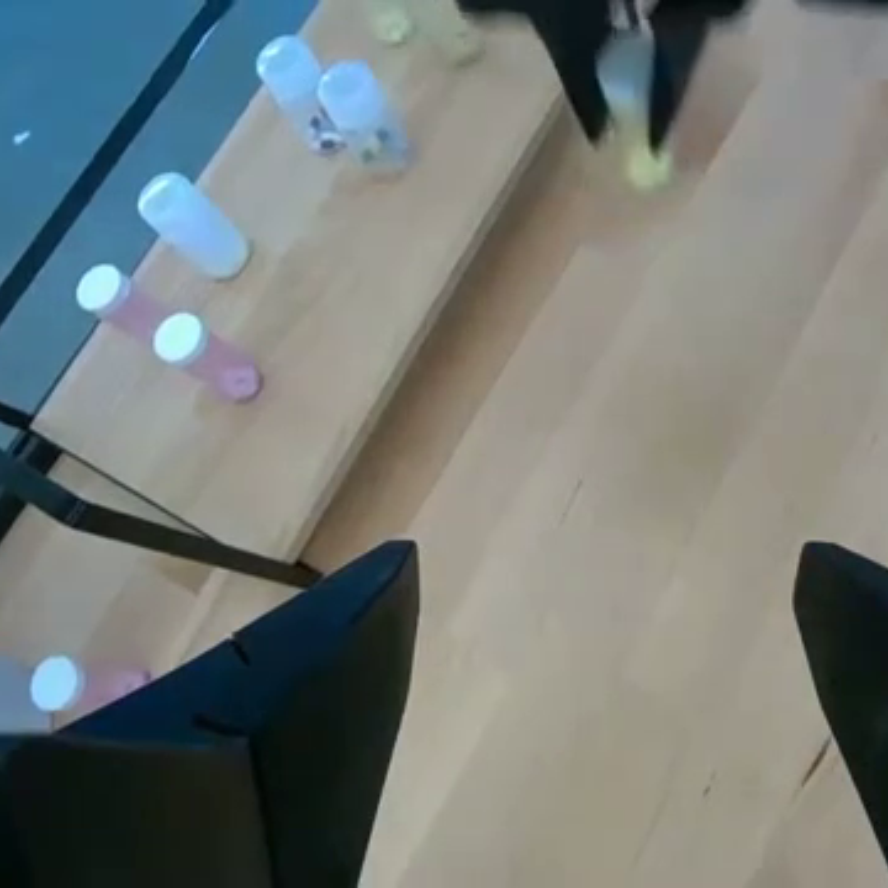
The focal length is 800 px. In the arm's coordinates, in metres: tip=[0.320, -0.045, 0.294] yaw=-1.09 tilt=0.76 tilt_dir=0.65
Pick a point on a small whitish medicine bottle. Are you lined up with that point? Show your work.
Small whitish medicine bottle: at (363, 114)
Spot straight below the gripper: (659, 728)
Offset right in the picture ~ -0.136 m
Offset up in the picture ~ 0.309 m
Picture right, in the arm's axes = (cos(yaw), sin(yaw)) = (cos(-1.09), sin(-1.09)) = (0.462, -0.887)
Picture up, in the arm's axes = (-sin(yaw), cos(yaw)) = (0.887, 0.462)
Move = offset right * picture right + offset up * picture up = -0.136 * (0.462, -0.887) + 0.309 * (0.887, 0.462) = (0.211, 0.263) m
New position = tip + move = (0.320, -0.045) + (0.211, 0.263) = (0.531, 0.218) m
Length of the move = sqrt(0.211**2 + 0.263**2) = 0.337 m
Lined up (within 0.02 m)? 0.337 >= 0.02, so no
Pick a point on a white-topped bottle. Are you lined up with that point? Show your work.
White-topped bottle: at (188, 220)
Spot straight below the gripper: (659, 728)
Offset right in the picture ~ -0.237 m
Offset up in the picture ~ 0.260 m
Picture right, in the arm's axes = (cos(yaw), sin(yaw)) = (cos(-1.09), sin(-1.09)) = (0.462, -0.887)
Picture up, in the arm's axes = (-sin(yaw), cos(yaw)) = (0.887, 0.462)
Move = offset right * picture right + offset up * picture up = -0.237 * (0.462, -0.887) + 0.260 * (0.887, 0.462) = (0.121, 0.330) m
New position = tip + move = (0.320, -0.045) + (0.121, 0.330) = (0.441, 0.285) m
Length of the move = sqrt(0.121**2 + 0.330**2) = 0.351 m
Lined up (within 0.02 m)? 0.351 >= 0.02, so no
